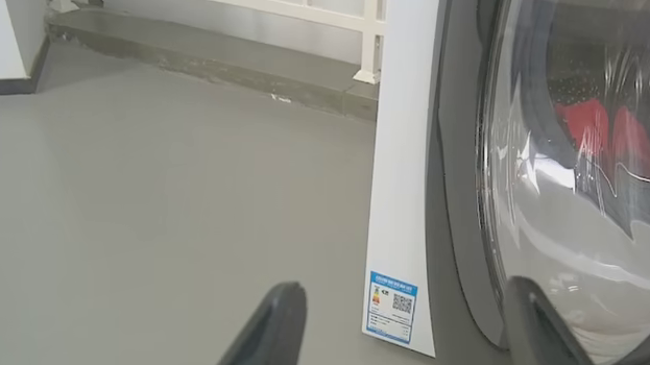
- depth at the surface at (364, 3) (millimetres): 1382
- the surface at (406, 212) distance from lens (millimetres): 622
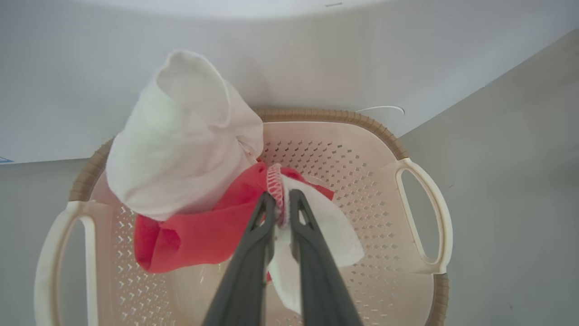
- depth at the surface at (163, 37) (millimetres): 139
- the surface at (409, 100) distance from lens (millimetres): 253
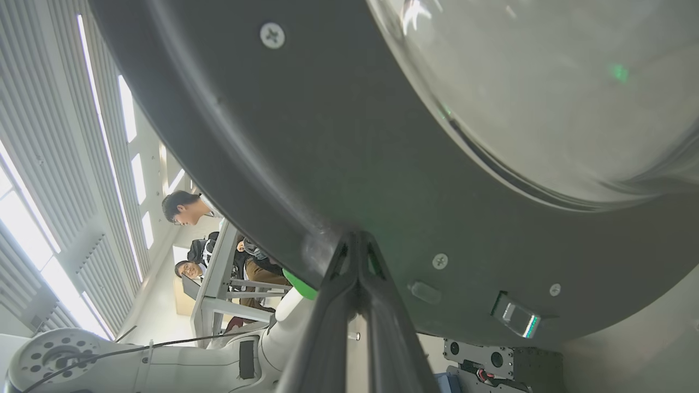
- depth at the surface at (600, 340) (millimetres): 422
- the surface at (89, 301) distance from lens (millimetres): 2096
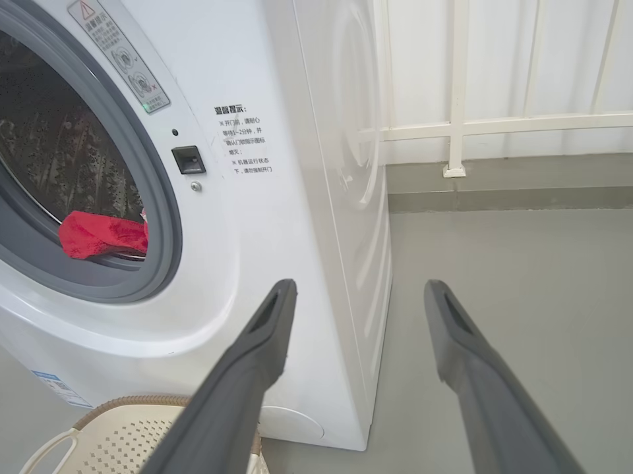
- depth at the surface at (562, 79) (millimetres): 830
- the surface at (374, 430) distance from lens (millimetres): 507
